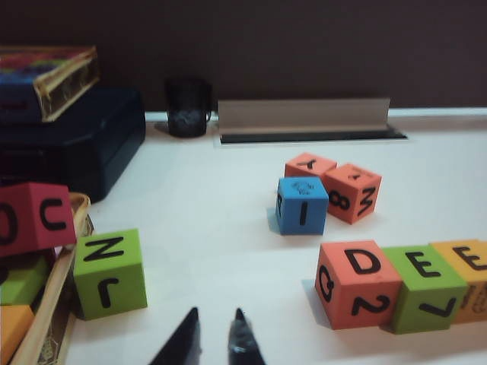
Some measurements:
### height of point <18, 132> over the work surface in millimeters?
~93 mm

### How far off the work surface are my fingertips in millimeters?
~165 mm

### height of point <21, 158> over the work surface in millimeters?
~73 mm

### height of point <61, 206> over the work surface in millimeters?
~83 mm

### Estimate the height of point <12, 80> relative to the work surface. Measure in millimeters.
~145 mm

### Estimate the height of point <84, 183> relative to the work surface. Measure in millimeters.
~34 mm

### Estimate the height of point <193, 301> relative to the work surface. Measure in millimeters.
~0 mm

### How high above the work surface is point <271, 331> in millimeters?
~0 mm

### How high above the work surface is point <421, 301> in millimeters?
~38 mm

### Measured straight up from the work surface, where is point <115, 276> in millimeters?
~42 mm

